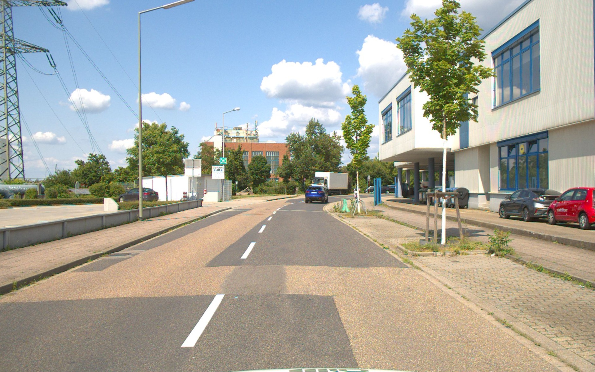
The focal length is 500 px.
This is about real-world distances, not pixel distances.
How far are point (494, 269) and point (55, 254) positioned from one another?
869cm

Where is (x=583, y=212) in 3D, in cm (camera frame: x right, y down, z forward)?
(1021, 101, 1815)

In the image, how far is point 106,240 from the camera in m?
13.5

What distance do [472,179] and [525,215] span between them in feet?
44.2

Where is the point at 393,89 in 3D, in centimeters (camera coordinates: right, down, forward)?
(864, -844, 4732)

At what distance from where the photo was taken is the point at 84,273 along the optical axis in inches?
340

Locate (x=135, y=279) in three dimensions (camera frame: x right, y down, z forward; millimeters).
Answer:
(-2677, 1477, 8039)

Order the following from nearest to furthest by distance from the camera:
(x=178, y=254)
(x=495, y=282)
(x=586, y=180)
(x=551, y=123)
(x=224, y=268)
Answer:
(x=495, y=282) → (x=224, y=268) → (x=178, y=254) → (x=586, y=180) → (x=551, y=123)

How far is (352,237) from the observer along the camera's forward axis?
15111mm

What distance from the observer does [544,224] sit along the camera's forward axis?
66.6ft

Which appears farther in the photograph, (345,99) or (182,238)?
(345,99)

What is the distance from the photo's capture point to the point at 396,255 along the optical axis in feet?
36.9

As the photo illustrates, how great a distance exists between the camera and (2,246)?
442 inches

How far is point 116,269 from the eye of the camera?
912cm

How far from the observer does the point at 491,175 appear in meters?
31.9

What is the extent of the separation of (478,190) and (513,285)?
2802cm

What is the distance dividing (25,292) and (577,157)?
873 inches

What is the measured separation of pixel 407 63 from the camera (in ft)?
42.1

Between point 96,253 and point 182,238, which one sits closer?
point 96,253

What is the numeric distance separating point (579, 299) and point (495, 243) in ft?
17.2

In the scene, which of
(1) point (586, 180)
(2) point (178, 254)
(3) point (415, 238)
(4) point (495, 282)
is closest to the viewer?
(4) point (495, 282)

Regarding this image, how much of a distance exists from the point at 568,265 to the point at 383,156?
45065 mm

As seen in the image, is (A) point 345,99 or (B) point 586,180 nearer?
(B) point 586,180
